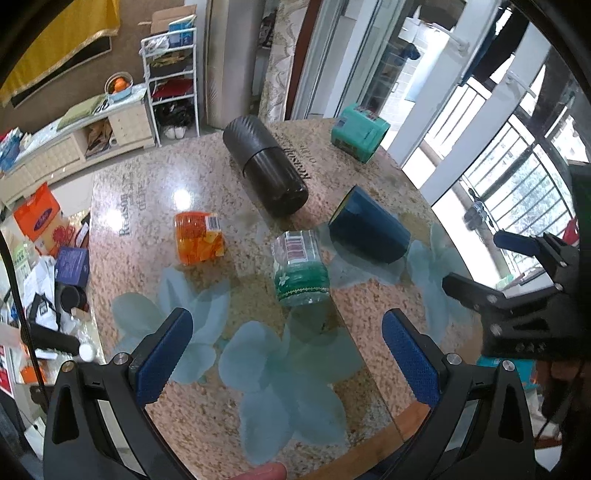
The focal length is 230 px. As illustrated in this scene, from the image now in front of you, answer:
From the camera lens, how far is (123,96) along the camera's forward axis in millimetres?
912

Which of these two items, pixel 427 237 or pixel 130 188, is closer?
pixel 130 188

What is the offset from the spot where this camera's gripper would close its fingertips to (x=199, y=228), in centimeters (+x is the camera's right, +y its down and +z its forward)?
(-10.4, -5.5, 11.3)

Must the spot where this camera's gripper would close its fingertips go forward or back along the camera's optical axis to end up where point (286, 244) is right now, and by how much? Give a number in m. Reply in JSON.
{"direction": "forward", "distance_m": 0.128}

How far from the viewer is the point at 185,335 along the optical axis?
0.098 metres

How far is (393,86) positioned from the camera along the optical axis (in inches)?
50.20

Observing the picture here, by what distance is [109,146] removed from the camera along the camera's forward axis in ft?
3.752

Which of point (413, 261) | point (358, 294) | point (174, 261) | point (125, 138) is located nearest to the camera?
point (174, 261)

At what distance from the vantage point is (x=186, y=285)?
10.61 inches

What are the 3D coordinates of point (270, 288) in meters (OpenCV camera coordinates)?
(-0.027, 0.055, 0.292)

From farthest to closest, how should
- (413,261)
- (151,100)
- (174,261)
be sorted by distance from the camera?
(151,100), (413,261), (174,261)

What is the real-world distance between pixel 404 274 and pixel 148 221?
0.417 m

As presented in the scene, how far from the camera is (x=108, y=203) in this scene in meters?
0.295

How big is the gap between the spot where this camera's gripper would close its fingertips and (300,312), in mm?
162

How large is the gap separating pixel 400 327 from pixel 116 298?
325mm

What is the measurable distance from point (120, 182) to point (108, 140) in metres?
1.474

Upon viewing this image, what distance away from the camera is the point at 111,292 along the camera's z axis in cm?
23.8

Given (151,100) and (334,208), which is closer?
(334,208)

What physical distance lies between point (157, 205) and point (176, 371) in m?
0.246

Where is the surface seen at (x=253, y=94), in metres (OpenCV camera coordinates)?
(-0.283, -1.156, 1.442)

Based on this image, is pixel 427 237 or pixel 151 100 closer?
pixel 427 237

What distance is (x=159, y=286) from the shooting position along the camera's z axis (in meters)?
0.260

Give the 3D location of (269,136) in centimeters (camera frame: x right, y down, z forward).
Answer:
(-3.4, -17.1, 32.4)

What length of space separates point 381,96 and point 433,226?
1.813 m

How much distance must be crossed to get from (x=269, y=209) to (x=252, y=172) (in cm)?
6.1

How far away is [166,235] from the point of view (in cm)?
29.4

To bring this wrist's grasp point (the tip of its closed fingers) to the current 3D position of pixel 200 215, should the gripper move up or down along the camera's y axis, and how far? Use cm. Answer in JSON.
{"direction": "up", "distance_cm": 7.1}
